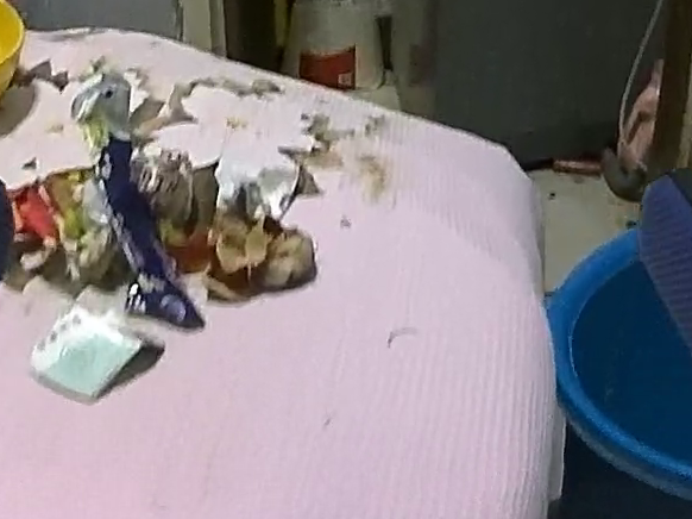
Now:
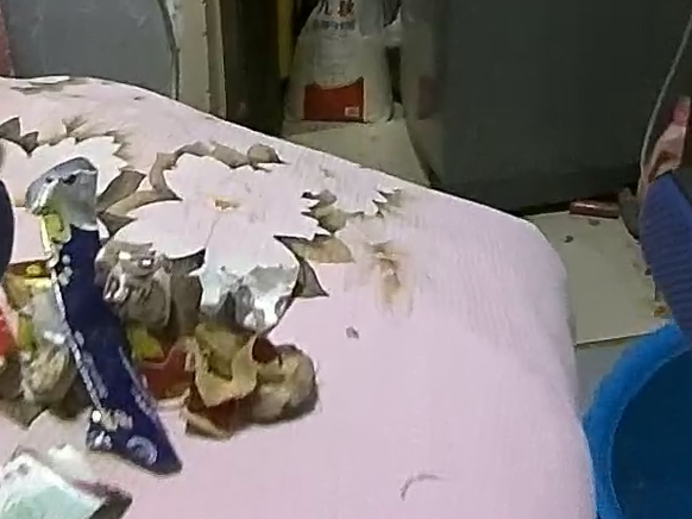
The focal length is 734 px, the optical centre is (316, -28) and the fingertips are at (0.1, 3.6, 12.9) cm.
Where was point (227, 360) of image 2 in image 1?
[241, 239]
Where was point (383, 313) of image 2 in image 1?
[371, 207]
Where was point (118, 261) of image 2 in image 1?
[150, 157]
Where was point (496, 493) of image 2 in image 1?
[466, 344]
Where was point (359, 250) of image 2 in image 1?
[350, 160]
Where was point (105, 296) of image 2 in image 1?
[139, 189]
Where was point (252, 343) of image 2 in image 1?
[262, 223]
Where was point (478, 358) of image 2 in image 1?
[451, 244]
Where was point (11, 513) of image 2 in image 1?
[66, 357]
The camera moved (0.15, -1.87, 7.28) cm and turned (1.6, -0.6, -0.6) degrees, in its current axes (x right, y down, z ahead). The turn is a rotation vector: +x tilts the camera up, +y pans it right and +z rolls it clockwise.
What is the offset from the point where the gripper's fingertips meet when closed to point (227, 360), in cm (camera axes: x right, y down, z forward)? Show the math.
Same point in image 1: (241, 239)
Lens distortion: too large to triangulate
Depth ≈ 28.2 cm
Right of the camera ≈ -3.8 cm
Down from the camera ≈ 16.7 cm
Offset = (right, down, depth) - fingertips = (-3.8, 16.7, 28.2) - (0.1, 3.6, 12.9) = (-3.9, 13.1, 15.3) cm
Between the fingers? no
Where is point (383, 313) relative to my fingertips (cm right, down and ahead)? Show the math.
Same point in image 1: (371, 207)
Lens distortion: too large to triangulate
Depth ≈ 32.7 cm
Right of the camera ≈ 3.3 cm
Down from the camera ≈ 16.5 cm
Offset = (right, down, depth) - fingertips = (3.3, 16.5, 32.7) - (0.1, 3.6, 12.9) = (3.2, 12.9, 19.8) cm
Between the fingers? no
